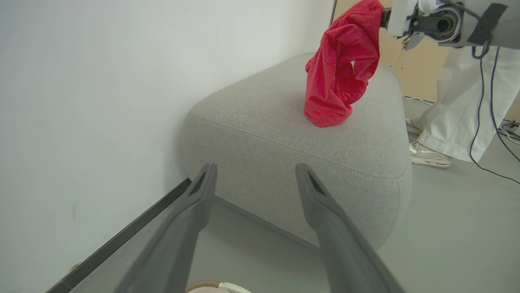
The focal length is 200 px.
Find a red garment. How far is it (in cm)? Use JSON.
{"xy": [341, 77], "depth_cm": 37.6}
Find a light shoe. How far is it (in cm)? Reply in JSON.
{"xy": [430, 154], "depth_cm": 86.8}
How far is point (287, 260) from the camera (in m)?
0.52
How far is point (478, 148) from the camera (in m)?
0.76
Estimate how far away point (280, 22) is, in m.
0.84
